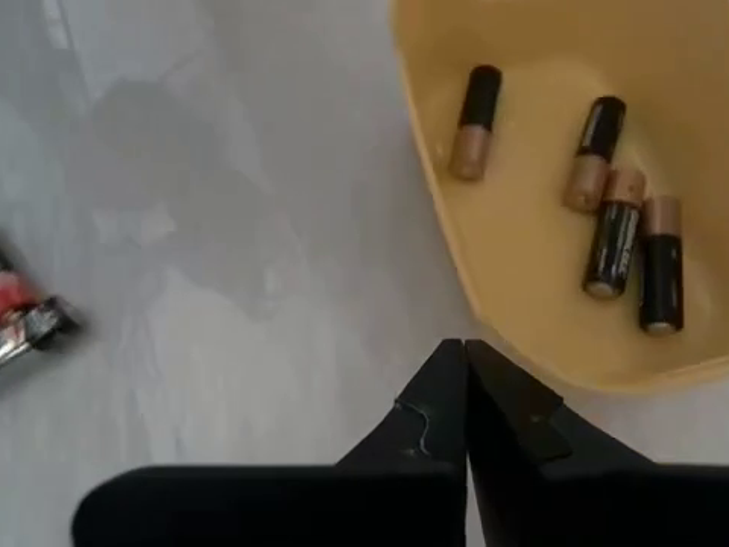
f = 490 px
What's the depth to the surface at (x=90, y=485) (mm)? 159
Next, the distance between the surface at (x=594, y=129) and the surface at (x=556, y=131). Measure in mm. 15
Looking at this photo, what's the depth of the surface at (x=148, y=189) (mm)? 201
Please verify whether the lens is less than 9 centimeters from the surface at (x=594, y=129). No.
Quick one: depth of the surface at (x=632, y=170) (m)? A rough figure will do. 0.17
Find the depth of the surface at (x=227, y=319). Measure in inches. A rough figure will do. 7
